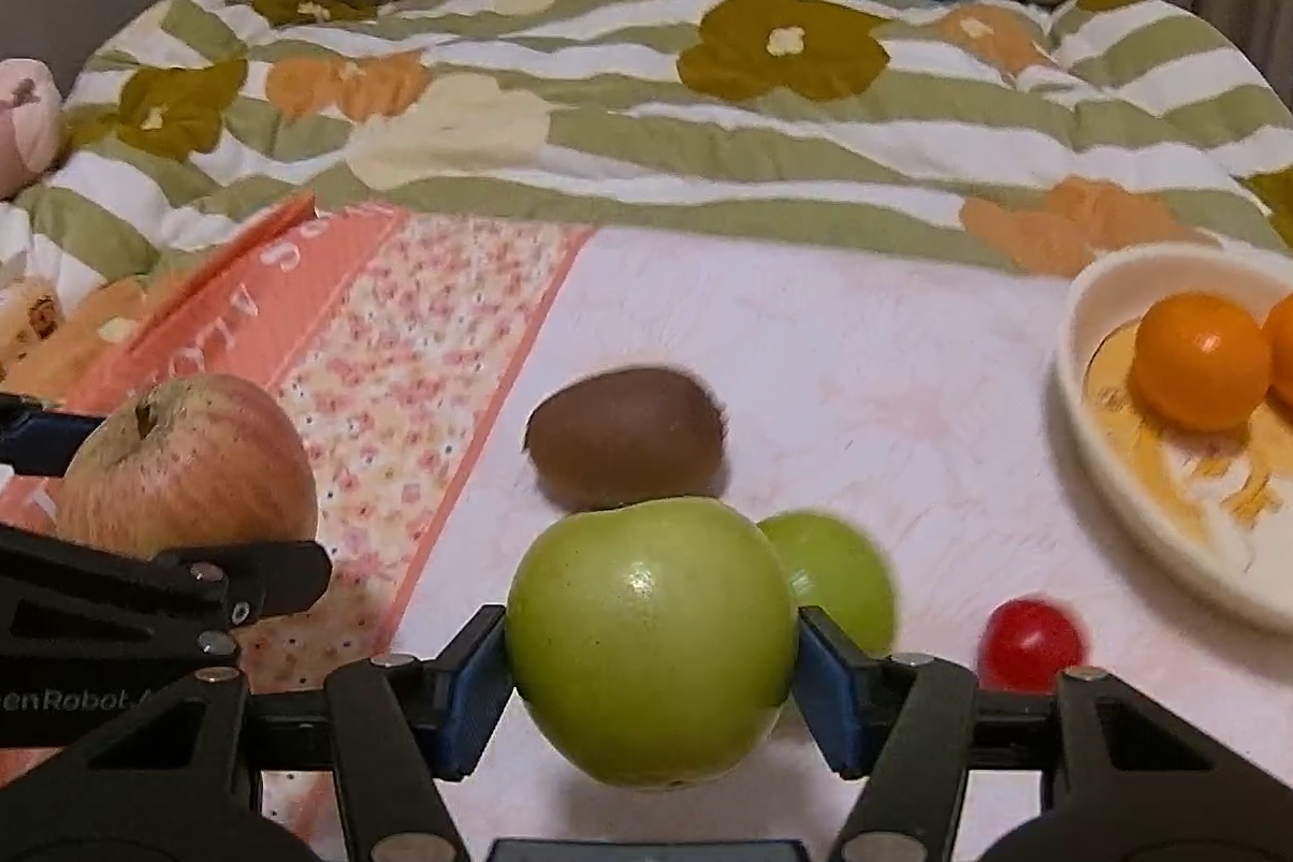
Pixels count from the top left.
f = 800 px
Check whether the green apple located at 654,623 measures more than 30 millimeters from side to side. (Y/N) Y.
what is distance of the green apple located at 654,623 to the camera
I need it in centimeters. Around 11.5 centimeters.
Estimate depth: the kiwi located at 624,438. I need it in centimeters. Around 25.5 centimeters.
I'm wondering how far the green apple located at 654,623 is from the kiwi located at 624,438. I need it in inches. Around 5.6 inches.
